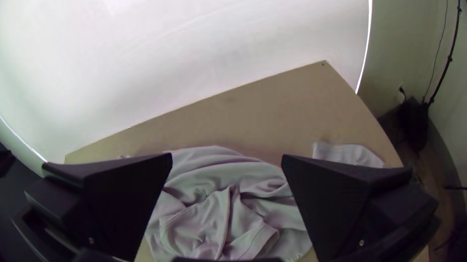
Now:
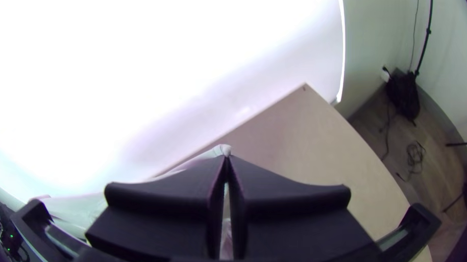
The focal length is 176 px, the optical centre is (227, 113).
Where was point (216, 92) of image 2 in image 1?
[234, 40]
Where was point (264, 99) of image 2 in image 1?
[279, 66]
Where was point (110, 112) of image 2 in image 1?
[124, 33]
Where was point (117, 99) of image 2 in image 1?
[136, 20]
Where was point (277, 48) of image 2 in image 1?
[302, 16]
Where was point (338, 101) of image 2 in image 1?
hidden
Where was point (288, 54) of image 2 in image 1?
[311, 27]
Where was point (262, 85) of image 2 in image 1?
[281, 50]
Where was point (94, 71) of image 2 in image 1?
out of view
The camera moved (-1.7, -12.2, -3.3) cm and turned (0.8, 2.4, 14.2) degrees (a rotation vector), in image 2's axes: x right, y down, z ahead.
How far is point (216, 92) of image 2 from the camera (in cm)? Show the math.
Match in image 1: (234, 40)
Lens distortion: too large to triangulate
Estimated depth ≈ 45.7 cm
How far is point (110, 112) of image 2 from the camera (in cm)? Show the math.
Match in image 1: (124, 33)
Lens distortion: too large to triangulate
Estimated depth ≈ 36.8 cm
